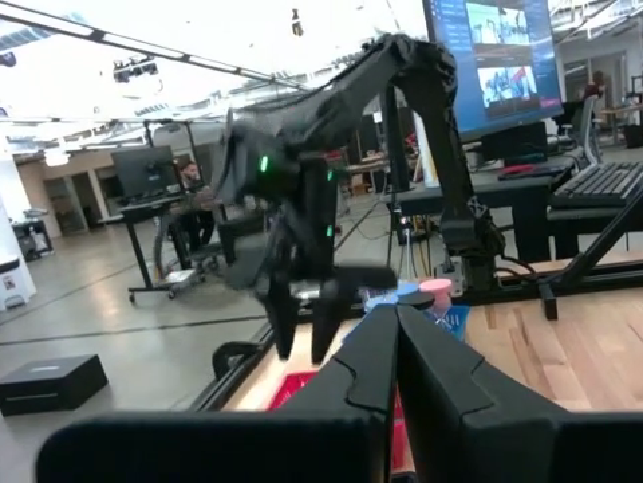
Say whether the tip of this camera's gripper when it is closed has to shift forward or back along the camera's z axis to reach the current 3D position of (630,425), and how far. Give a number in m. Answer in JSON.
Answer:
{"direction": "back", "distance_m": 0.076}

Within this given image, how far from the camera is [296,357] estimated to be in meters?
0.653

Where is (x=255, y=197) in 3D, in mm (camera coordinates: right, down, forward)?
(-60, -40, 402)

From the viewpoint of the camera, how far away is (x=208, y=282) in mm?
3803

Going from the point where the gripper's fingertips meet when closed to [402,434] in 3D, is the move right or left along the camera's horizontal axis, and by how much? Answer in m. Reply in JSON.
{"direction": "right", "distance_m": 0.056}

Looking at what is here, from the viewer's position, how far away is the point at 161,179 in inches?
140.62

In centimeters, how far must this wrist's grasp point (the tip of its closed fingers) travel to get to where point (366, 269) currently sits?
29.4

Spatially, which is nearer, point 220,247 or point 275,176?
point 275,176

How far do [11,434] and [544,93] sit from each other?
268.6cm

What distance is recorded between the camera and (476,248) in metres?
0.699

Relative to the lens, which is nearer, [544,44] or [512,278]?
[512,278]

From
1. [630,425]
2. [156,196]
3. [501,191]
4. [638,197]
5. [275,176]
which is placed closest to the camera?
[630,425]

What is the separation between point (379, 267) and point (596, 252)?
43.3 cm

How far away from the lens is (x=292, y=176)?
1.359ft

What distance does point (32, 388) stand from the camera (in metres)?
2.343

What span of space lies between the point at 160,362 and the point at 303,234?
237.2cm

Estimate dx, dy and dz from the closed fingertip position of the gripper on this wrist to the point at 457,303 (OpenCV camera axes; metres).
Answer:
(0.206, 0.083, 0.592)

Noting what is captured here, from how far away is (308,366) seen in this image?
0.616m

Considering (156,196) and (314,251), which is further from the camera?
(156,196)

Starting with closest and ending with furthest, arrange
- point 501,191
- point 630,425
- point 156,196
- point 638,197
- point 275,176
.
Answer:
point 630,425, point 275,176, point 638,197, point 501,191, point 156,196

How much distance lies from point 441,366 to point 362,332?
0.068 feet

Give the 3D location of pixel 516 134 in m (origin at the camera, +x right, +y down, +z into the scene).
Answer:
(0.522, -0.285, 1.124)

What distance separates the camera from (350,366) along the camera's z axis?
7.0cm

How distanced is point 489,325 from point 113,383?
2331 mm

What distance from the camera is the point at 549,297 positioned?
59.8 centimetres

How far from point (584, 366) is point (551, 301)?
0.464 ft

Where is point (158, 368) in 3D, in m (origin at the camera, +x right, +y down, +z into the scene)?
(-0.887, 0.695, 2.438)
